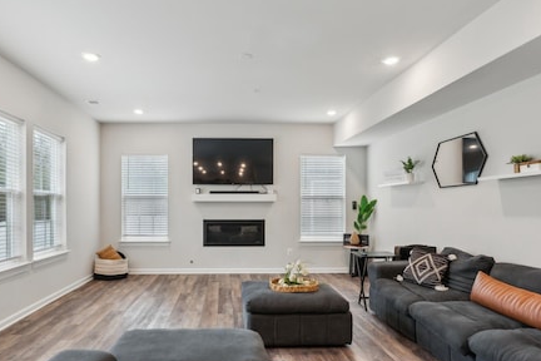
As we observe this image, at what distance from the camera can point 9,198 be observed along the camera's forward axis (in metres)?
3.75

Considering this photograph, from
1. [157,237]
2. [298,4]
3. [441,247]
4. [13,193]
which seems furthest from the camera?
[157,237]

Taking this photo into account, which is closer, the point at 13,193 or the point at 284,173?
the point at 13,193

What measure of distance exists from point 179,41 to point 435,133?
10.8 feet

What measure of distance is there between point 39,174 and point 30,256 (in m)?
1.04

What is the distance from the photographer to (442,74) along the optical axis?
3505 millimetres

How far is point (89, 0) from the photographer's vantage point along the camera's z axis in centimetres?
264

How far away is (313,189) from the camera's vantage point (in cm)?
683

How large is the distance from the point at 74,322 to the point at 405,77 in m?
4.55

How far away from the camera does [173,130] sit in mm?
6523

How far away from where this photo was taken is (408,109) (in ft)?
14.1

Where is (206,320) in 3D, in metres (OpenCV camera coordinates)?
(-0.73, 1.56, 3.87)

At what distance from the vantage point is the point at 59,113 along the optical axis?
4.78m

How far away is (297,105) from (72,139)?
3427 mm

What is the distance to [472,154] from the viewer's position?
4027 mm

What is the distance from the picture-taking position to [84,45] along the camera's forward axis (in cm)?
335

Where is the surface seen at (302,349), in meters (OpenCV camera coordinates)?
(0.28, 1.54, 3.21)

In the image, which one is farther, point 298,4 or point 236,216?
point 236,216

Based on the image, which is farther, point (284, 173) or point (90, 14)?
point (284, 173)

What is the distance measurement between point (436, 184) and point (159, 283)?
4.27 meters

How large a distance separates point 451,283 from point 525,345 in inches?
57.4

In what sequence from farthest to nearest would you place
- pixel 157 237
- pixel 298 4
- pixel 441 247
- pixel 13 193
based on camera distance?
pixel 157 237
pixel 441 247
pixel 13 193
pixel 298 4

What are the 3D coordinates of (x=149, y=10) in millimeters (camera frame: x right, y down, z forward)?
(-952, -1315, 2810)
